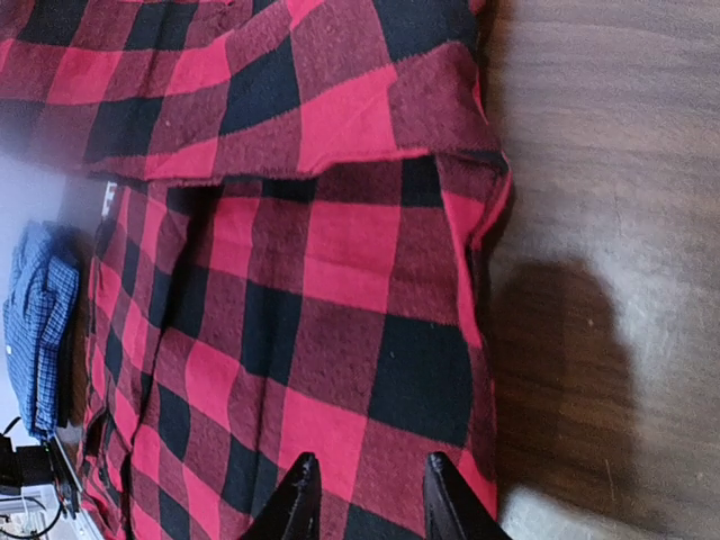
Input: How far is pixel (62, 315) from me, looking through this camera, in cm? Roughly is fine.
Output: Around 33 centimetres.
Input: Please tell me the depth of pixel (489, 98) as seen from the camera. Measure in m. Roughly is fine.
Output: Its depth is about 0.13 metres.
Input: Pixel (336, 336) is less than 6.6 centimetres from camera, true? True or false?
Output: False.
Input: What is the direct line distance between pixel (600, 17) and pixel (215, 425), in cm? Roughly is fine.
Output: That's roughly 26 centimetres.
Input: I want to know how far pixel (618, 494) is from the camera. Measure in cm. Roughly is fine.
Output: The depth is 9 centimetres.
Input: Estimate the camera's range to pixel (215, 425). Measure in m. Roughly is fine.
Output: Approximately 0.18 metres.
